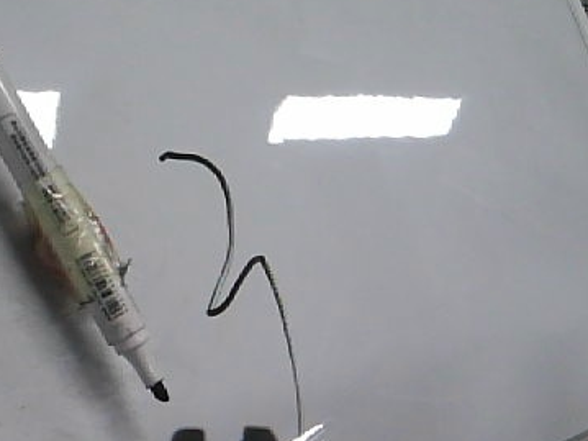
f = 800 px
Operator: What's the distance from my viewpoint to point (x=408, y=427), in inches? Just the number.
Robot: 14.6
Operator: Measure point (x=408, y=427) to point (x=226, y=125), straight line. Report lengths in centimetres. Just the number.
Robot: 16.0
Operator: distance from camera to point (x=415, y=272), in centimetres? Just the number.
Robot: 41.2
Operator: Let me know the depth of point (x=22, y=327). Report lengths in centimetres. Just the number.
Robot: 26.2
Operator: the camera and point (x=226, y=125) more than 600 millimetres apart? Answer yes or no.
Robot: no
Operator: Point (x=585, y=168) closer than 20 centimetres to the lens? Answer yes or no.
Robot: no
